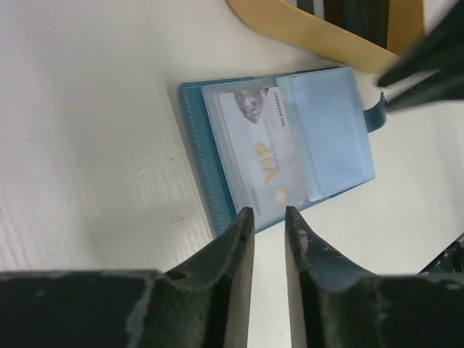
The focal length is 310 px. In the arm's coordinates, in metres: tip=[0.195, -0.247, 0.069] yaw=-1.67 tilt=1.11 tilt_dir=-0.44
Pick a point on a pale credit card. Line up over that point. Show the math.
Pale credit card: at (251, 108)
Spot straight below the gripper: (217, 214)
Error right in the picture ≈ 0.020 m
Error up in the picture ≈ 0.071 m
Picture right, in the arm's axes = (cos(yaw), sin(yaw)) = (cos(-1.67), sin(-1.67)) = (-0.099, -0.995)
Picture up, in the arm's axes = (-sin(yaw), cos(yaw)) = (0.995, -0.099)
Move = error right * picture right + error up * picture up = 0.020 * (-0.099, -0.995) + 0.071 * (0.995, -0.099) = (0.069, -0.027) m
Goal = tip + move = (0.195, -0.247) + (0.069, -0.027) = (0.264, -0.274) m
Length of the move = sqrt(0.069^2 + (-0.027)^2) = 0.074 m
Already lined up (within 0.02 m)? 0.074 >= 0.02, so no
